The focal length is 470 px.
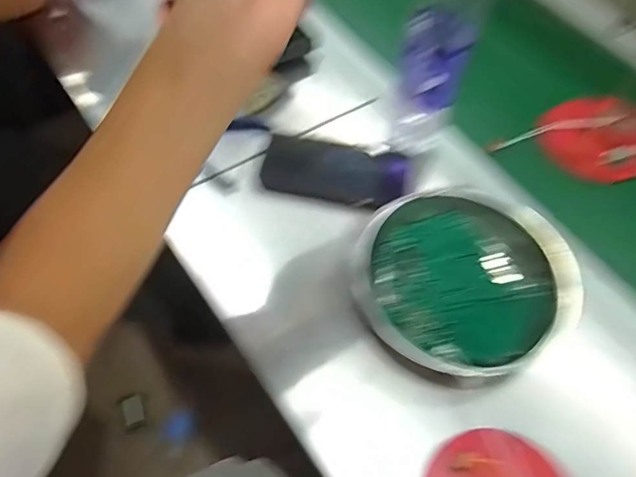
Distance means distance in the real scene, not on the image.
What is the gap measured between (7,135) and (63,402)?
0.647 m

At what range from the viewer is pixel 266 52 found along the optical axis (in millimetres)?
301

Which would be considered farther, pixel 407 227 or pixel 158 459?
pixel 158 459

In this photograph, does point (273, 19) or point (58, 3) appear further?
point (58, 3)

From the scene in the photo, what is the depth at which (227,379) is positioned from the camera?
1.098m

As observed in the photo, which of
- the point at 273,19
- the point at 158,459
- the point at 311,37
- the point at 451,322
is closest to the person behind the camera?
the point at 273,19

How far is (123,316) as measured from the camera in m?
1.127

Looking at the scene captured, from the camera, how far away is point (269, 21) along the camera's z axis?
295mm

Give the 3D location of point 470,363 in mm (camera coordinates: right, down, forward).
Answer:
(126, 106, 384)

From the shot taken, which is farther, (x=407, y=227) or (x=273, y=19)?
(x=407, y=227)

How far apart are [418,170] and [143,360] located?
2.858ft

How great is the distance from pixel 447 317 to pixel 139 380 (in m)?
0.919

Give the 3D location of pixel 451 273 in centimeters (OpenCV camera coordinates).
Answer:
(12.7, 3.7, 45.4)

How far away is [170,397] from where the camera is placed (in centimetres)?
110.0

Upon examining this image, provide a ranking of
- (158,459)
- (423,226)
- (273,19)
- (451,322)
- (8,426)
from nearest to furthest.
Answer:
(8,426)
(273,19)
(451,322)
(423,226)
(158,459)

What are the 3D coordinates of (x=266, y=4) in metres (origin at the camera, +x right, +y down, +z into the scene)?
(-0.030, -0.130, 0.291)

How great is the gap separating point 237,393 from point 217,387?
0.171ft

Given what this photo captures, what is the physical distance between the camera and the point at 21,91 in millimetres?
732

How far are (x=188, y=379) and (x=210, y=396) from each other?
0.069 m

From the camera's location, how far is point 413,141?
559mm

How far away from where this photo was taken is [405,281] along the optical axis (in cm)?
44.8

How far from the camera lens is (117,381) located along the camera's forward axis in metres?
1.106

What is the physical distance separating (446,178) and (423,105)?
0.308ft
